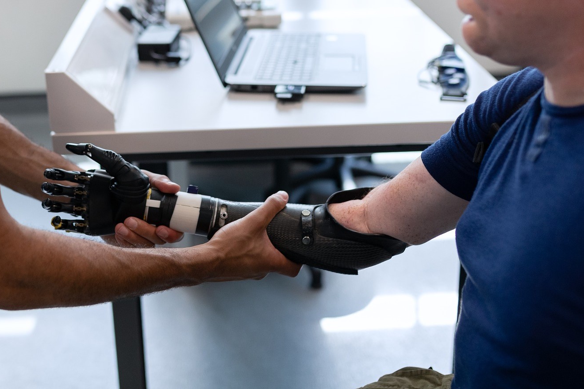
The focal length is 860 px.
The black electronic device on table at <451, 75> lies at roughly 1.4 m from the camera.
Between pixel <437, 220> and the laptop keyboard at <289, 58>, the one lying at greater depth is the laptop keyboard at <289, 58>.
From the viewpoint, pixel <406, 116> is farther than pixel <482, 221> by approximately 0.4 m.
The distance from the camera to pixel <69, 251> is 1.0 m.
